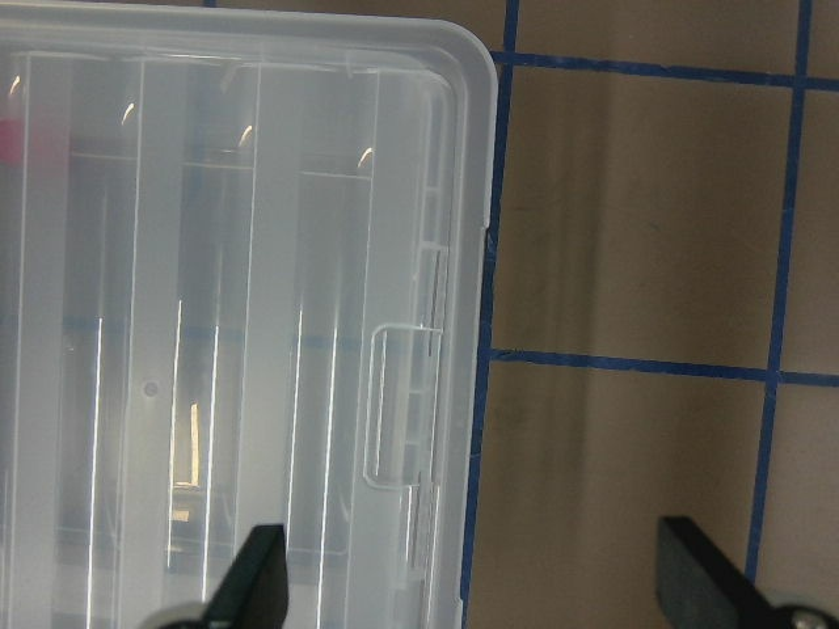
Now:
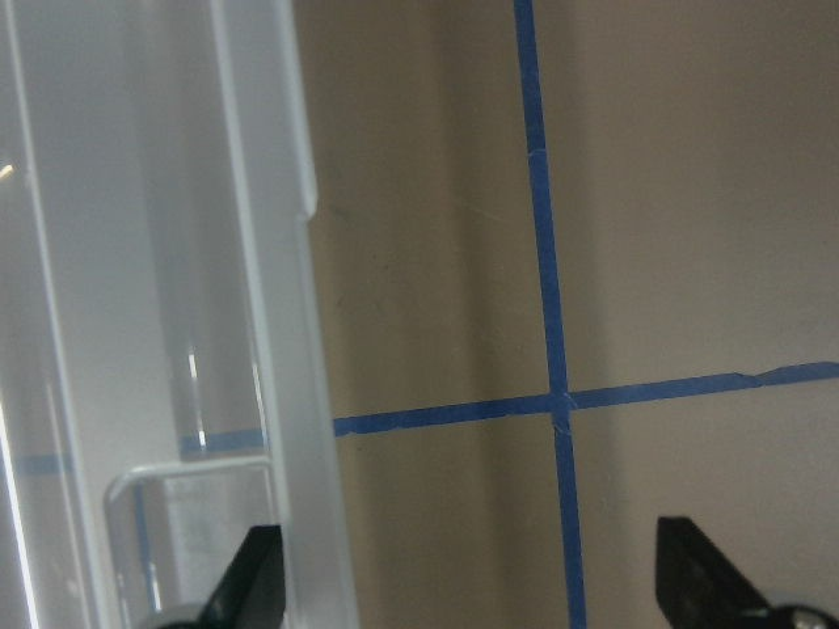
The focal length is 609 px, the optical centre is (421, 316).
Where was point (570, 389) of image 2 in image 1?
[781, 369]
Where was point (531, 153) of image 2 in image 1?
[784, 210]
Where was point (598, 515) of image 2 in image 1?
[783, 457]
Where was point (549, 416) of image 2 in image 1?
[763, 384]
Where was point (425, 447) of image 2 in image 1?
[678, 389]
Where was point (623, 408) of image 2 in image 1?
[813, 388]
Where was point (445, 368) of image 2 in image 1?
[701, 339]
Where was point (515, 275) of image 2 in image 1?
[759, 287]
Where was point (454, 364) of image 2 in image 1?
[707, 338]
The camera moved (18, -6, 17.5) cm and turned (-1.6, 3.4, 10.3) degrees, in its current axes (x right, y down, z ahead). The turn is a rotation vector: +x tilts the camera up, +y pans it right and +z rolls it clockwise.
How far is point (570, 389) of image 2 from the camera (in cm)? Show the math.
Same point in image 1: (781, 369)
Lens distortion: small
Corrected for the turn = (781, 369) rotated by (1.6, -3.4, -10.3) degrees = (736, 291)
Shift in x = 736 - 570 = 166 px
Pixels from centre = 736 - 421 = 315 px
Depth = (focal length * move right - pixels from centre * move ahead) / shift = (609 * 18 - 315 * 17.5) / 166 = (10962 - 5512.5) / 166 = 5449.5 / 166 = 32.8 cm
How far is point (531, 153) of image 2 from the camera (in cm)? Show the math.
Same point in image 1: (784, 210)
Lens distortion: small
Corrected for the turn = (784, 210) rotated by (1.6, -3.4, -10.3) degrees = (714, 138)
Shift in x = 714 - 531 = 183 px
Pixels from centre = 714 - 421 = 293 px
Depth = (focal length * move right - pixels from centre * move ahead) / shift = (609 * 18 - 293 * 17.5) / 183 = (10962 - 5127.5) / 183 = 5834.5 / 183 = 31.9 cm
